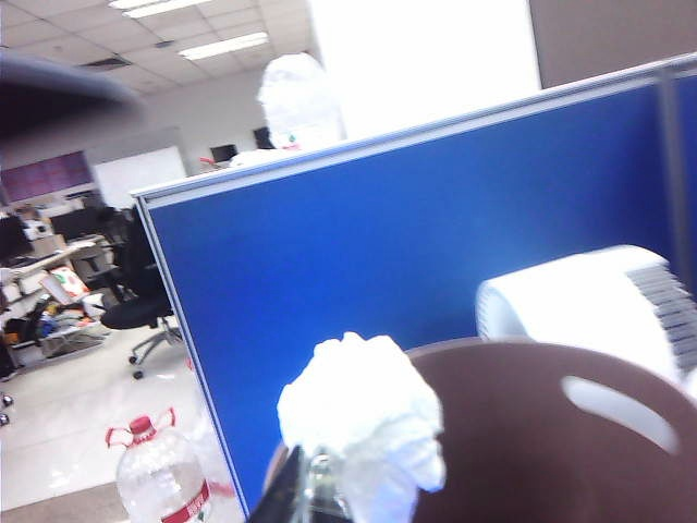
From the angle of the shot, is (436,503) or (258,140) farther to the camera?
(258,140)

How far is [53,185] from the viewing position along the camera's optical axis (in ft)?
16.275

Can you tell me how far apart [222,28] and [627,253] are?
502.2cm

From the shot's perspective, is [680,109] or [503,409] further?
[680,109]

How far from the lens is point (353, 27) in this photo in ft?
4.945

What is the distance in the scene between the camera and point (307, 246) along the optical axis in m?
0.545

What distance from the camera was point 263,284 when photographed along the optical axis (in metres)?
0.548

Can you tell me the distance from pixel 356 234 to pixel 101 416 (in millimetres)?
2741

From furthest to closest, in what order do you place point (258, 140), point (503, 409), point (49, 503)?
point (258, 140), point (49, 503), point (503, 409)

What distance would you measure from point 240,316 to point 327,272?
108 millimetres

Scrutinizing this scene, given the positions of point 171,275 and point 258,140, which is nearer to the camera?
point 171,275

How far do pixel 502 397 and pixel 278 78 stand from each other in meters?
1.647

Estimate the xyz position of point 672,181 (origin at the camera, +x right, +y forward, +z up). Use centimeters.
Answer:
(36.8, 57.7, 9.1)

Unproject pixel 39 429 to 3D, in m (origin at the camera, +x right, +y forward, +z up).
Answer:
(-1.767, 2.785, -0.953)

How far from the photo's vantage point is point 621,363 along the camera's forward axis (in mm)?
266

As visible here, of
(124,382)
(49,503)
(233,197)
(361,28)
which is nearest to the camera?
(233,197)

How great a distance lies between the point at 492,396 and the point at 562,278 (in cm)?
16.0

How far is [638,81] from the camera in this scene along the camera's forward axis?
554 millimetres

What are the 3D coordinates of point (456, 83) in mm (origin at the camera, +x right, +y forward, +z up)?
(314, 1530, 544)

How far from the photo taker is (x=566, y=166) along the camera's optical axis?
562 mm

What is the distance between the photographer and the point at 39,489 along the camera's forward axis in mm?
2194

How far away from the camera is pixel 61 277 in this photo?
13.406 feet

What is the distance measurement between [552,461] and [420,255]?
0.933 feet
